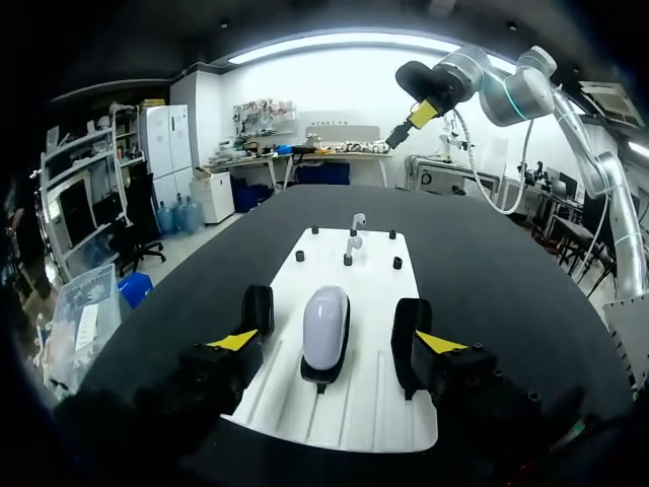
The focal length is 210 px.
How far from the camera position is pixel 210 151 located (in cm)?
276.4

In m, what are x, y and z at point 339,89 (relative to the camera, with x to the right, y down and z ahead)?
(-0.003, -2.344, 2.370)

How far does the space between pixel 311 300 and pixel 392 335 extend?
65mm

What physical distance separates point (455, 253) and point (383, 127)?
287.3cm

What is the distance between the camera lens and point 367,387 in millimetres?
128

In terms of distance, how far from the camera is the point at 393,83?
7.182 feet

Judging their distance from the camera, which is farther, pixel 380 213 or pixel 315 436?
pixel 380 213

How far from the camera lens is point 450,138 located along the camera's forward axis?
2033 millimetres

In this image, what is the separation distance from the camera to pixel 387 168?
2.765 meters

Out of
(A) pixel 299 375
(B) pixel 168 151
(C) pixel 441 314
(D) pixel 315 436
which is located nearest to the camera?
(D) pixel 315 436

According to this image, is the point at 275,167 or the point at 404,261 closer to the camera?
the point at 404,261

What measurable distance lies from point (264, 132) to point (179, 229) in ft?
6.231

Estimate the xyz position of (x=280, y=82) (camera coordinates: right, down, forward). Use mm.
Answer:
(-906, -2650, 2400)

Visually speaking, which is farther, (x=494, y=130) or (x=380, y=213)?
(x=494, y=130)

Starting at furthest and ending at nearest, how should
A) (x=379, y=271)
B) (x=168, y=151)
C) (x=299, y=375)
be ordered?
1. (x=168, y=151)
2. (x=379, y=271)
3. (x=299, y=375)

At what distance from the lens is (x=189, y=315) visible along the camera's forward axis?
0.188m

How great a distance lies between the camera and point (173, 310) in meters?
0.190

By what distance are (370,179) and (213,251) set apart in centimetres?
286.0

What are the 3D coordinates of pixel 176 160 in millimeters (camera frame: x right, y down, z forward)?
(-2394, -1394, 2249)

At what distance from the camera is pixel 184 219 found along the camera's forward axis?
83.54 inches

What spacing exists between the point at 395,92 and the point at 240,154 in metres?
2.417

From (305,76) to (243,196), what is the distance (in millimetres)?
2036

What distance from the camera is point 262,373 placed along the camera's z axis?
0.438 ft
